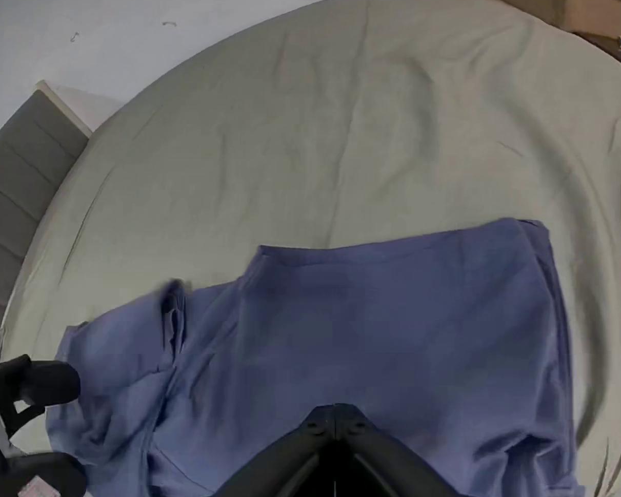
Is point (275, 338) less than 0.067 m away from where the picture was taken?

No

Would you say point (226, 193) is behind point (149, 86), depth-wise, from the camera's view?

No

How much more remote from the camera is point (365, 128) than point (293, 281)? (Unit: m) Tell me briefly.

By about 0.085 m.

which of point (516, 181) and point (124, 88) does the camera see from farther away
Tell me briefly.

Probably point (124, 88).

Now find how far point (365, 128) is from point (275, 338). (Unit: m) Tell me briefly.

Around 0.210 m, point to point.

